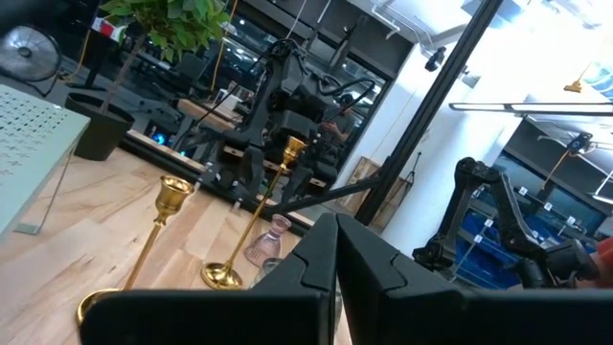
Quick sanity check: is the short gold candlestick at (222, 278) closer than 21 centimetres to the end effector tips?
No.

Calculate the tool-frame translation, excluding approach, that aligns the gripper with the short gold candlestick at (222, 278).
Left by 14.4 centimetres, down by 25.8 centimetres.

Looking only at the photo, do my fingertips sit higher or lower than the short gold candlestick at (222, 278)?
Higher.

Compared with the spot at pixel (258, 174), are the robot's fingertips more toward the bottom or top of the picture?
Bottom.

